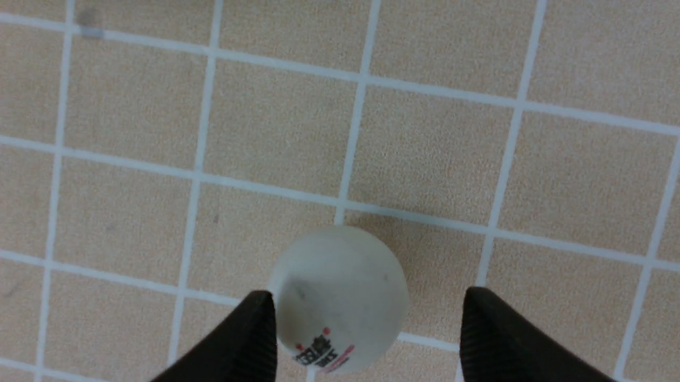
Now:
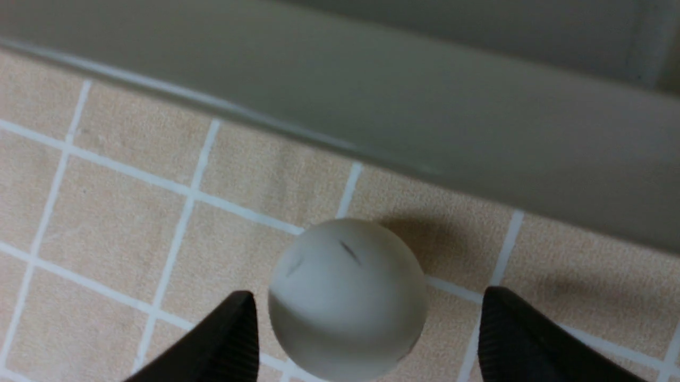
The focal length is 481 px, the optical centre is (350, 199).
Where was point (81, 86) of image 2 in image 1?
out of view
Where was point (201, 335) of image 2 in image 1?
on the gripper
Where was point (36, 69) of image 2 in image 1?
out of view
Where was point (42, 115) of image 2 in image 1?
out of view
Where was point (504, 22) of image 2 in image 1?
out of view
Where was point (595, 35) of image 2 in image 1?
out of view
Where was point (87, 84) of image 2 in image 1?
out of view
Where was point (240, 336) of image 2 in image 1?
on the gripper
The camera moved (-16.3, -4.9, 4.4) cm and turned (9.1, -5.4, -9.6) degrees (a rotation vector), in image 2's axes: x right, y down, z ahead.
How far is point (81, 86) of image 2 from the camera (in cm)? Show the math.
Same point in image 1: out of view, so can't triangulate
Estimated depth ≈ 16.0 cm
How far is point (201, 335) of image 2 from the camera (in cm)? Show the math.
Same point in image 1: it moves with the camera, so can't triangulate
Estimated depth ≈ 9.3 cm
